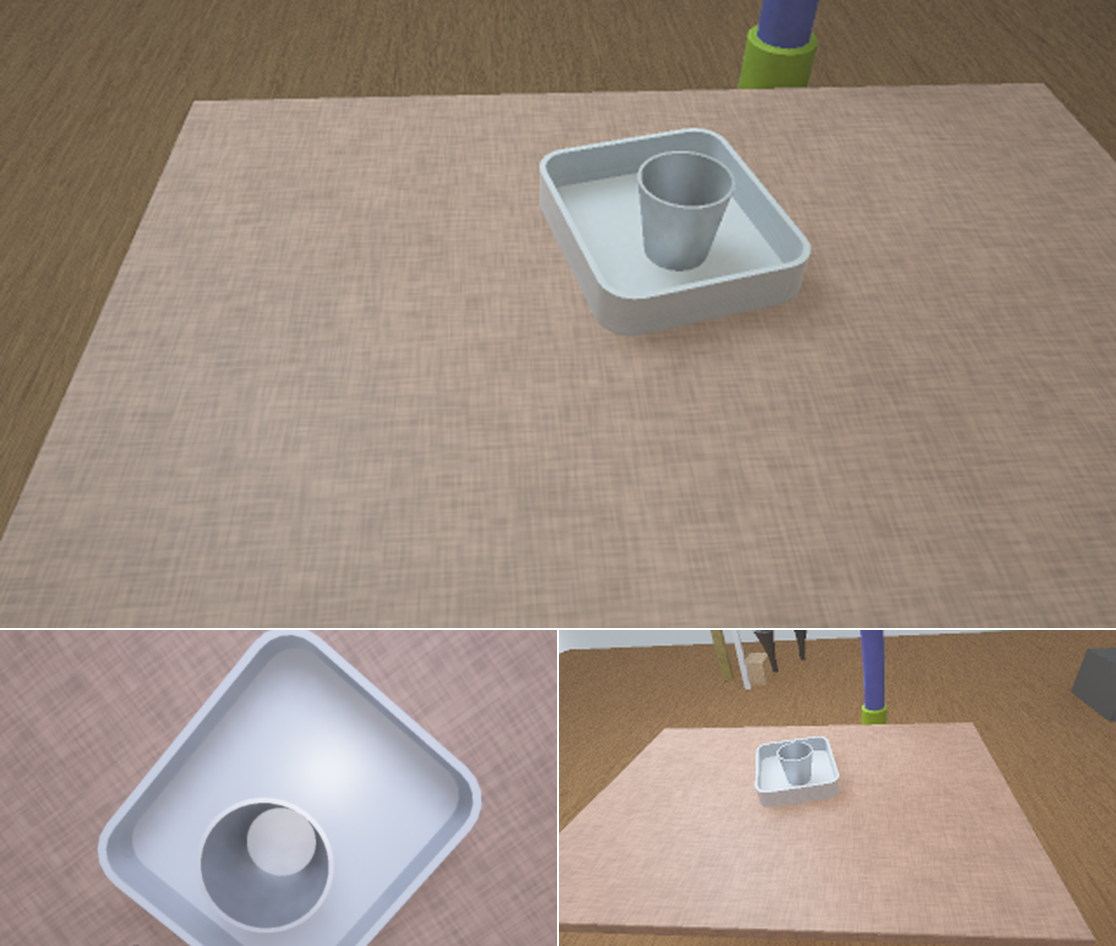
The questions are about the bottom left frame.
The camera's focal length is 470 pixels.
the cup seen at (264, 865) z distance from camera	38.4 cm.
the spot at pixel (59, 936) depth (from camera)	42.1 cm.
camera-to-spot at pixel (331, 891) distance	38.2 cm.
